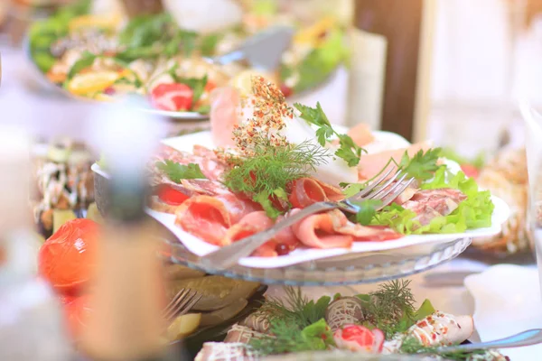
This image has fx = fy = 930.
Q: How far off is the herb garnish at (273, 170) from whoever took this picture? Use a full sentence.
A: The herb garnish at (273, 170) has a depth from the camera of 77.5 cm.
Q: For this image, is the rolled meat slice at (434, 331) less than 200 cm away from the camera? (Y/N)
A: Y.
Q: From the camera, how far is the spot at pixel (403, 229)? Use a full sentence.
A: Seen from the camera, the spot at pixel (403, 229) lies at a depth of 73.8 cm.
